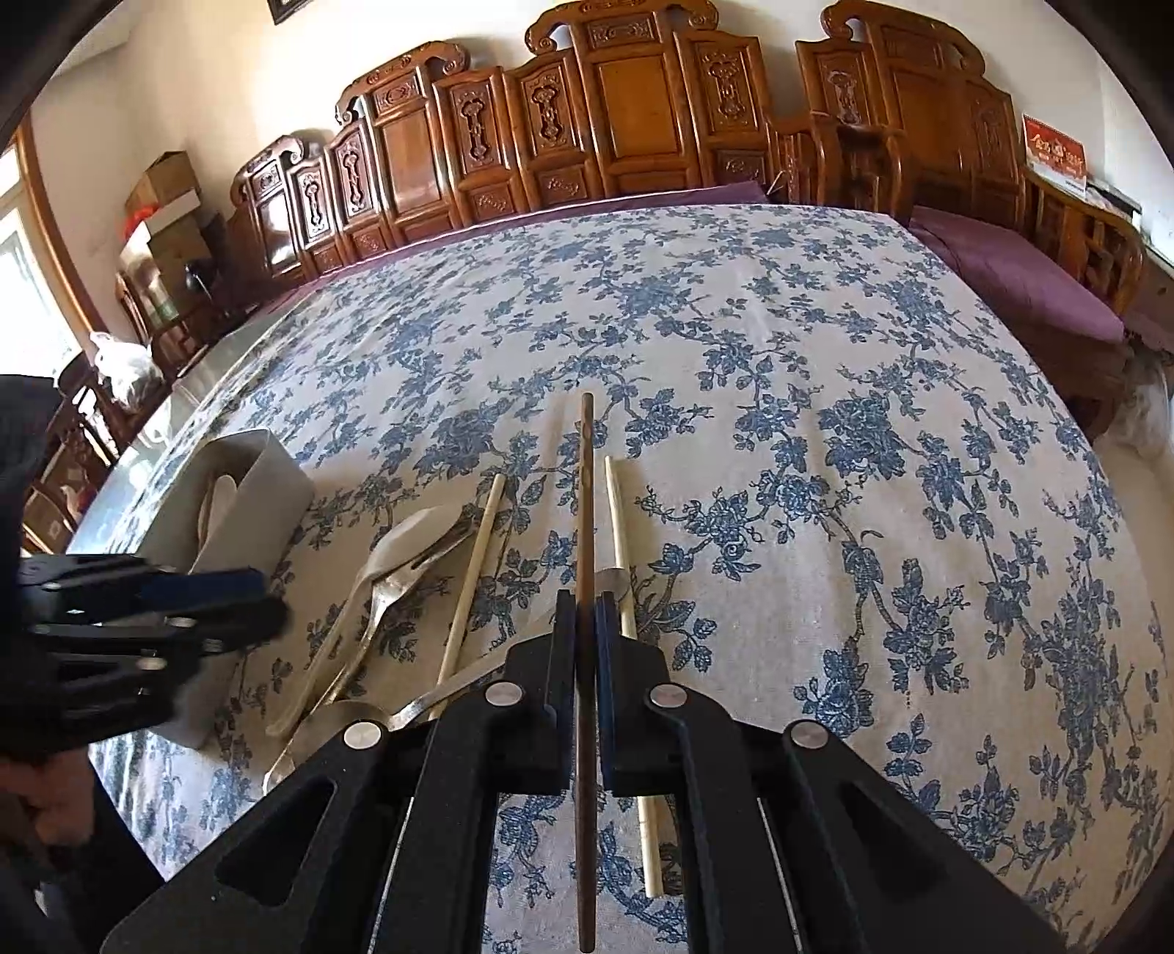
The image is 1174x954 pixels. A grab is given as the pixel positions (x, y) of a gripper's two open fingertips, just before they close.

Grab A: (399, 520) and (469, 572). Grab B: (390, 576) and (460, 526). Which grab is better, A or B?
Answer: A

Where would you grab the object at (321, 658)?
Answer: [[363, 558], [426, 619]]

